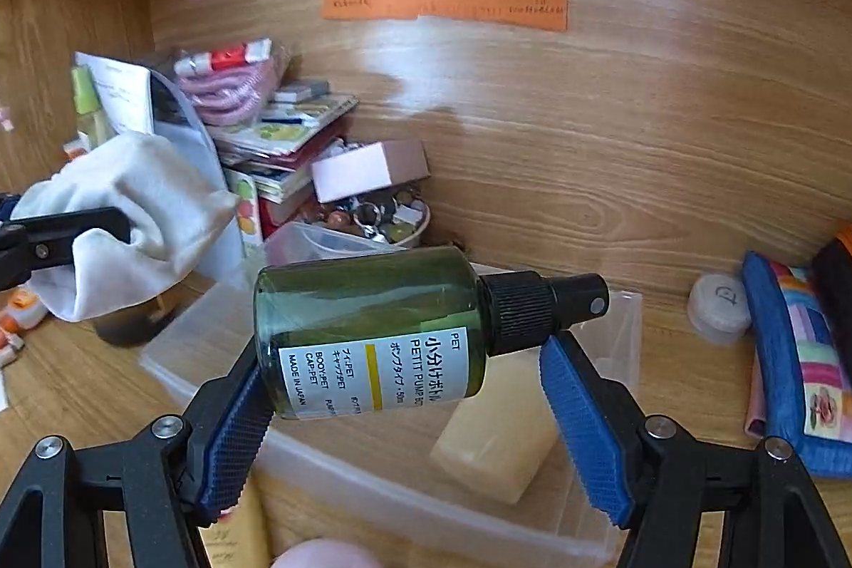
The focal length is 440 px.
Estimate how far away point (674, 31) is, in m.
0.254
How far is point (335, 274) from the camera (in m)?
0.102
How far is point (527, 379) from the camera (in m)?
0.209
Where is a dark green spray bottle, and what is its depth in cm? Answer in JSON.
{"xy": [403, 328], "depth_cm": 9.4}
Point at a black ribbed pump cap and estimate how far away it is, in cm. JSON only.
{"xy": [530, 306], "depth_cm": 10.5}
